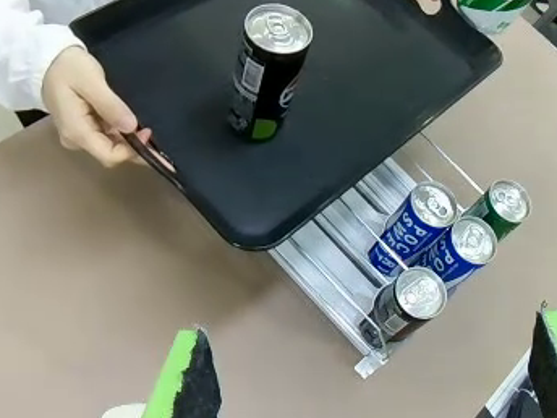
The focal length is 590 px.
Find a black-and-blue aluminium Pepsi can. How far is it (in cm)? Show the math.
Position in the image: (463, 250)
Edges: (444, 234), (475, 269)
Apparent size = √((475 − 444)² + (269 − 234)²) = 47 px
Physical size ≈ 4.7 cm
Distance = focal length × physical size / apparent size = 590 × 4.7 / 47 = 59.0 cm
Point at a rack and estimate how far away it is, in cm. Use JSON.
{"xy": [323, 258], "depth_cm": 66.1}
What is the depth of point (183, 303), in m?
0.596
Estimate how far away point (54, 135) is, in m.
0.649
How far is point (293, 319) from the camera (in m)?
0.621
